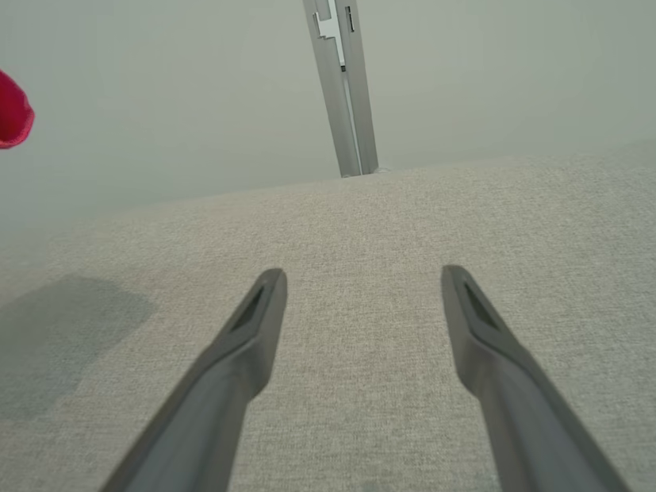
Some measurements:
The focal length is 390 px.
What's the distance from my viewpoint to the point at [170, 325]? Reply in plain English.
=> 25.8 cm, roughly.
closer one? the point at [84, 147] / the point at [500, 346]
Reply in plain English.
=> The point at [500, 346], I think.
what is distance between the point at [650, 38] and the point at [170, 325]
Reply in plain English.
=> roughly 75.1 cm
Camera distance of the point at [61, 4]? Reply in plain English.
=> 61.5 cm or so.
From the camera, how far is the point at [400, 17]? Reply in plain English.
=> Roughly 58.0 cm.
